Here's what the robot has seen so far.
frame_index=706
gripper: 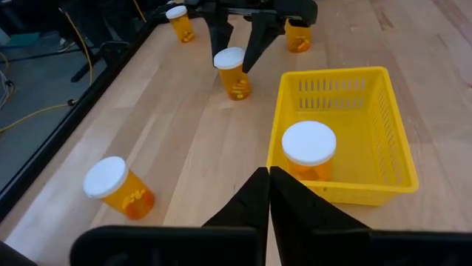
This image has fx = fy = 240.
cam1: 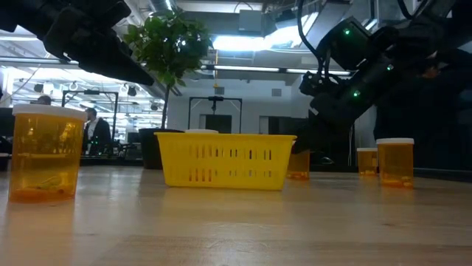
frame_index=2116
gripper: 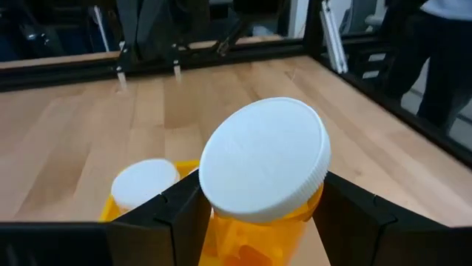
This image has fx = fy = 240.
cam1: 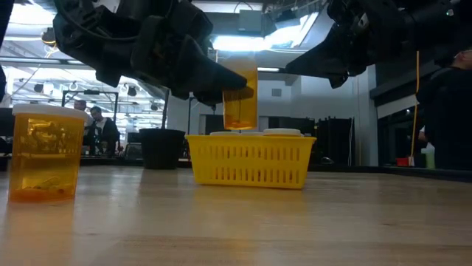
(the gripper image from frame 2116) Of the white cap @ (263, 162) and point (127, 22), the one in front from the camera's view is the white cap @ (263, 162).
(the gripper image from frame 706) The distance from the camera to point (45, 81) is 261.5 cm.
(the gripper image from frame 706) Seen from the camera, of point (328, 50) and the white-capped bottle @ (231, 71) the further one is point (328, 50).
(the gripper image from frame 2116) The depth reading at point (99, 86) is 43.8 cm.
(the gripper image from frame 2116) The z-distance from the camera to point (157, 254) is 4.5 cm.
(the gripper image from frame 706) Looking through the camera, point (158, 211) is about 26.5 cm away.
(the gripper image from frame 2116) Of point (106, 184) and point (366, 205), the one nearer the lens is point (366, 205).
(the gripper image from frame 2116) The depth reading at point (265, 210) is 6.7 cm.
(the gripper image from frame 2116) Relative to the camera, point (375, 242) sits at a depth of 6.1 cm.
